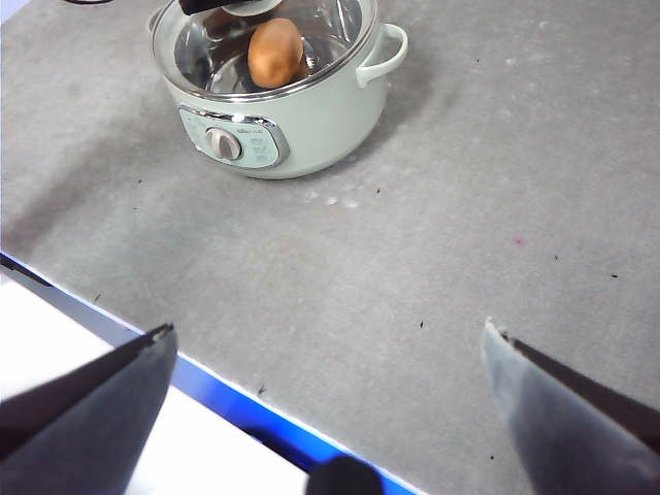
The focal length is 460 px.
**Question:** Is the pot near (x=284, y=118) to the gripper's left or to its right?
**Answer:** left

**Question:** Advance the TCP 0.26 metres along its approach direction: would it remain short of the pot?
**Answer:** yes

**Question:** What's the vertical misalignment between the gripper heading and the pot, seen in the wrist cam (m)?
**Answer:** 0.025 metres up

